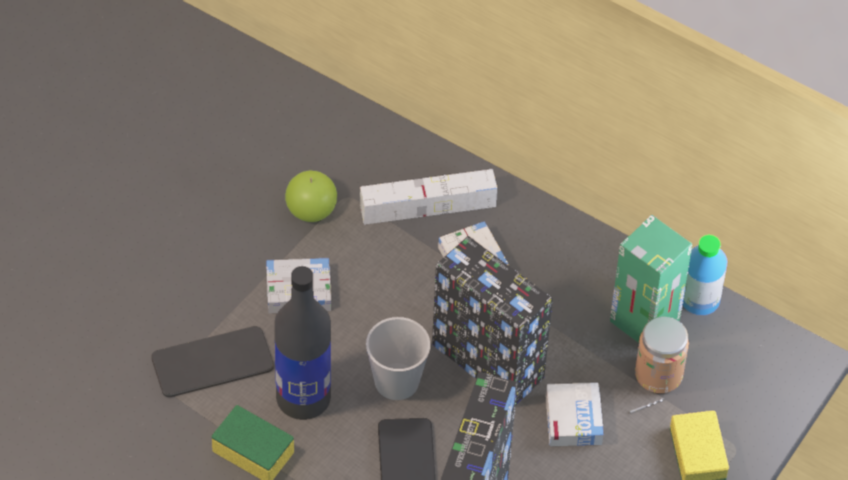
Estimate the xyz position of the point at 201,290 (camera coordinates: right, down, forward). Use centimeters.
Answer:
(-31.5, 7.2, 456.2)

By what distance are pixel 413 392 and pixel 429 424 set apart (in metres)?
0.058

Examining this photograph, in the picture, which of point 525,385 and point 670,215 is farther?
point 670,215

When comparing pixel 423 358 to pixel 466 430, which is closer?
pixel 466 430

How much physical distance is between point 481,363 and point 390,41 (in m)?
0.723

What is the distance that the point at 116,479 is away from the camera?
4.383 meters

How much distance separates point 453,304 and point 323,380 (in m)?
0.205

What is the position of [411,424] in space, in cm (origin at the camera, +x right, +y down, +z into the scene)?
(-1.7, 25.4, 443.4)

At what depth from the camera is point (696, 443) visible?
173.24 inches

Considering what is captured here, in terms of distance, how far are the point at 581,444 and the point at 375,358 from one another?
0.308 m

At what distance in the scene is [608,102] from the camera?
4.762 metres

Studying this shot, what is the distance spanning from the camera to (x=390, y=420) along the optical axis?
14.557ft

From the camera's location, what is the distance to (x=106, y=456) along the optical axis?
14.446 ft

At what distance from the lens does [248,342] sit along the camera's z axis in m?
4.504

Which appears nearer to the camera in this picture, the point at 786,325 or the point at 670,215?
the point at 786,325

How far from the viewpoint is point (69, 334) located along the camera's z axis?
4.514 m

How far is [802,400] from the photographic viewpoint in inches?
176.50
